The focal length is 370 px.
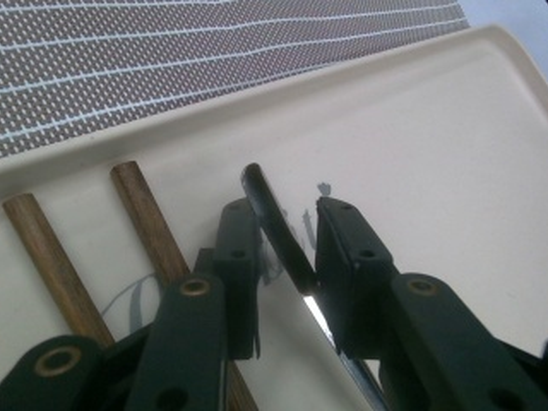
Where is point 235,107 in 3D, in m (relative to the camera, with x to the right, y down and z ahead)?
(-0.013, -0.034, 0.128)

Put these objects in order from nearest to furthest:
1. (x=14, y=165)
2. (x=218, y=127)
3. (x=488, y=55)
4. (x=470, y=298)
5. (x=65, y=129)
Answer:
1. (x=14, y=165)
2. (x=65, y=129)
3. (x=218, y=127)
4. (x=470, y=298)
5. (x=488, y=55)

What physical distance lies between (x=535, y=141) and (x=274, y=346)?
0.859 ft

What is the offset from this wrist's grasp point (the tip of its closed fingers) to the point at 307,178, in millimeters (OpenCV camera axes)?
(10, -17, 26)

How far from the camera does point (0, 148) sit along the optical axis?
0.09 metres

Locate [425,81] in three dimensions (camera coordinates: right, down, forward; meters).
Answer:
(0.085, -0.070, 0.214)

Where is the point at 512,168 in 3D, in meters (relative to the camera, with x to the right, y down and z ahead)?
(0.148, -0.023, 0.238)

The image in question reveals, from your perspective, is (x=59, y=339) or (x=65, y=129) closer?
(x=59, y=339)

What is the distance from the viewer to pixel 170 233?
0.332 ft

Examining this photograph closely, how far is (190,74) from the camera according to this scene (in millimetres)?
130

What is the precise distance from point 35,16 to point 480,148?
22.6cm

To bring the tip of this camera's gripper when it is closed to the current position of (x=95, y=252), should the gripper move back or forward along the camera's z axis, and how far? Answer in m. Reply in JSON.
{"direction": "back", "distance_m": 0.022}

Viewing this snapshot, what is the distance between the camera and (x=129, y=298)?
0.09 metres

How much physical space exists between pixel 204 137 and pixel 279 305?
59 millimetres

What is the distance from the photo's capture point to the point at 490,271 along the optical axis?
0.609 ft

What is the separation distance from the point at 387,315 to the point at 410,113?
0.15 metres

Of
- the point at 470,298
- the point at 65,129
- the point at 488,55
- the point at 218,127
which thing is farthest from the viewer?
the point at 488,55

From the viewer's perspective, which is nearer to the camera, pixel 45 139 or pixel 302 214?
pixel 45 139

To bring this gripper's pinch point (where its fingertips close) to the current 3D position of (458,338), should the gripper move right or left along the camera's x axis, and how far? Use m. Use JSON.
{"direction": "right", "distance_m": 0.025}

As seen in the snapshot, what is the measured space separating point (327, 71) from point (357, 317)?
11.1 cm

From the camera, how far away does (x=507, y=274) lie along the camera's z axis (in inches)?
7.60

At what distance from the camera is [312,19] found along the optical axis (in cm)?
18.2

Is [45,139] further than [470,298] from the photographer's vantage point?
No

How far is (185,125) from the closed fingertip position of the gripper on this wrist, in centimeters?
4.4

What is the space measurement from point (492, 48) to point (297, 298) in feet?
0.90

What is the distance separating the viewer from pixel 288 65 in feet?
0.52

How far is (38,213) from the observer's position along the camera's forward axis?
0.08m
